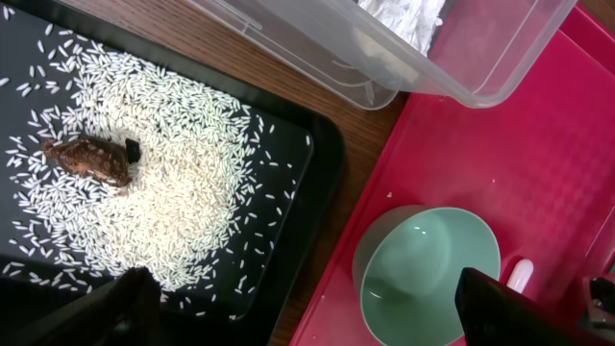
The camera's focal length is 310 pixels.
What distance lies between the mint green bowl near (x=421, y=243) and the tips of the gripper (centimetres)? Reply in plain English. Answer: The mint green bowl lies roughly 20.9 cm from the fingertips.
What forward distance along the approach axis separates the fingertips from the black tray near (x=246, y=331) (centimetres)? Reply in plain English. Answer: The forward offset of the black tray near (x=246, y=331) from the gripper's fingertips along the gripper's pointing direction is 9.4 cm.
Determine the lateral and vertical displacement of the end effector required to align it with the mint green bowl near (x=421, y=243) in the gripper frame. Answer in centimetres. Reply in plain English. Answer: Aligning the claw with the mint green bowl near (x=421, y=243) in the end effector's frame takes 10.1 cm right and 10.5 cm down.
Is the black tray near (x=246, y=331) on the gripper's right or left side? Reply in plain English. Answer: In this image, the black tray near (x=246, y=331) sits on the gripper's left.
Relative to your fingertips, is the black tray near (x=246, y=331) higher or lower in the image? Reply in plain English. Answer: The black tray near (x=246, y=331) is lower in the image.
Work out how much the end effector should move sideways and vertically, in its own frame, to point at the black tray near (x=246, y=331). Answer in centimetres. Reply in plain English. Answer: In the gripper's own frame, pointing the fingers straight at the black tray near (x=246, y=331) calls for a shift of 4.8 cm left and 14.6 cm down.
